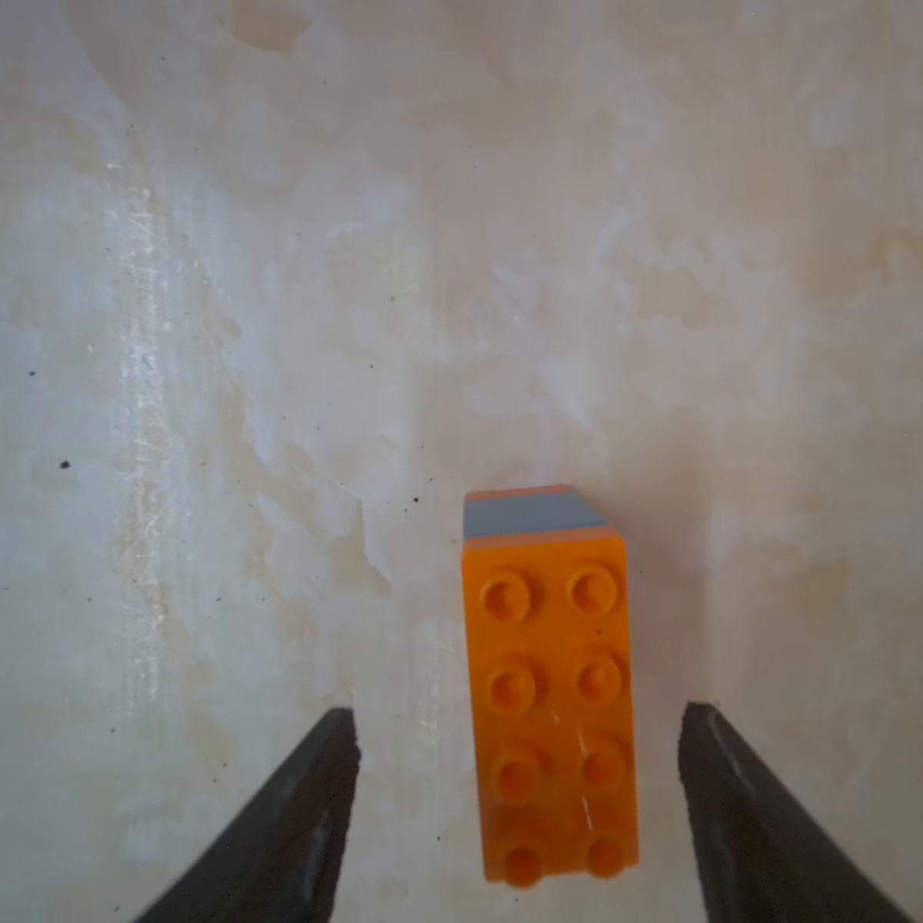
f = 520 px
**What's the left/right, up/down, in/out move that gets the jaws onto the orange brick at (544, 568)?
A) right by 0.5 cm, up by 2.4 cm, forward by 1.6 cm
B) right by 0.5 cm, down by 2.4 cm, forward by 1.6 cm**
A

